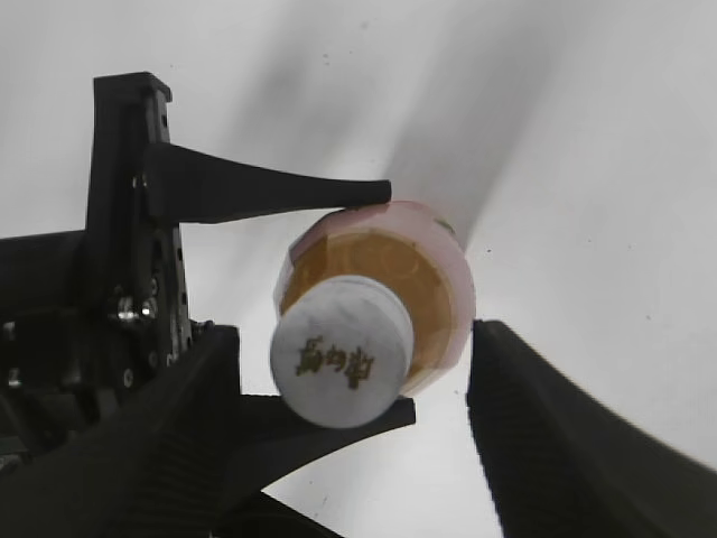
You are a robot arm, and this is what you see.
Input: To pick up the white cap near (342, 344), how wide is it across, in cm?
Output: 2.9 cm.
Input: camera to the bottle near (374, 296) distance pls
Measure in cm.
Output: 11.9 cm.
